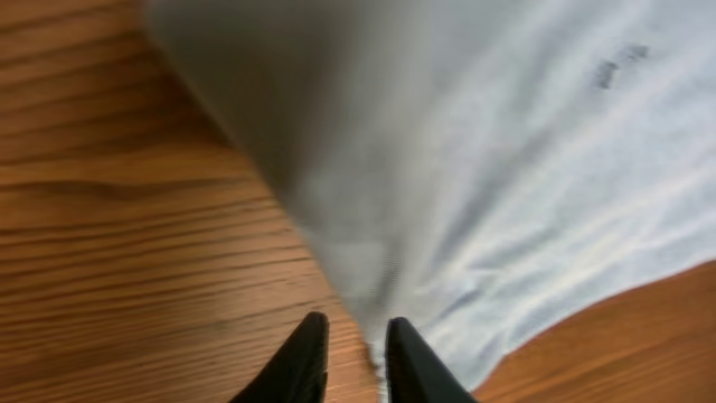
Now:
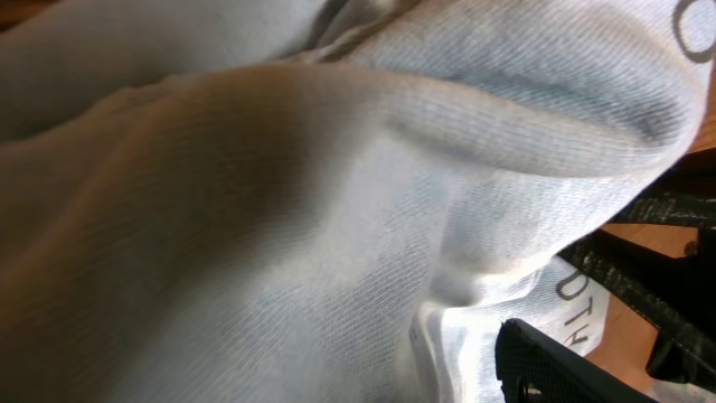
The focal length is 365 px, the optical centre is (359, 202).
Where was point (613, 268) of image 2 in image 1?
moved
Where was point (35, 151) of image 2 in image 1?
out of view
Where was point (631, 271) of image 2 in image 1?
moved
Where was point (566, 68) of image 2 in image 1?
out of view
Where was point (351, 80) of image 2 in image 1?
out of view
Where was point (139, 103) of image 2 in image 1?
out of view
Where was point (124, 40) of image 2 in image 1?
out of view
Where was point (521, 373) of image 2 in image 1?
on the gripper
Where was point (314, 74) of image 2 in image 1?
out of view
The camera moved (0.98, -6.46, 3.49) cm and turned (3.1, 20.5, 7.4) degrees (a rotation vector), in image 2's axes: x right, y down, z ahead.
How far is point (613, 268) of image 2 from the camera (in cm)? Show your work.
Same point in image 1: it moved, so can't triangulate
Depth ≈ 11.1 cm
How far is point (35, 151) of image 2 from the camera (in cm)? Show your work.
Same point in image 1: out of view, so can't triangulate
Depth ≈ 6.5 cm
